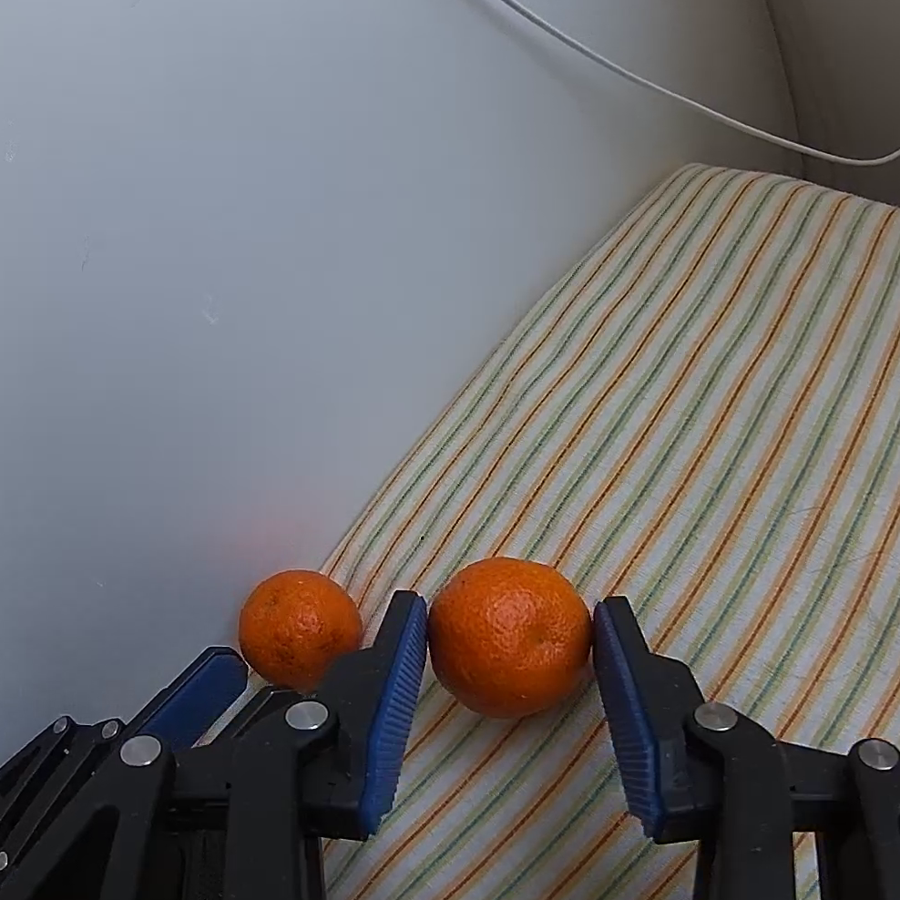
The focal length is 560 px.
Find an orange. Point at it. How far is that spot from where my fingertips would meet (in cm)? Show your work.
Where the fingertips would meet: pixel (509, 622), depth ≈ 12.9 cm
Orange: pixel (506, 626), depth ≈ 11.1 cm
Ahead = object depth − fingertip depth = 11.1 − 12.9 = -1.8 cm
Right of the fingertips ≈ -0.1 cm
Down from the fingertips ≈ -0.4 cm
Total distance = √(ahead² + right² + down²) = √((-1.8)² + (-0.1)² + (-0.4)²) = 1.8 cm
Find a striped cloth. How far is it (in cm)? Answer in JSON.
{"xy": [881, 470], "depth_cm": 10.7}
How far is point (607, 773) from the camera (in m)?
0.105
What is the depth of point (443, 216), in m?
0.159
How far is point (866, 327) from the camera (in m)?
0.124
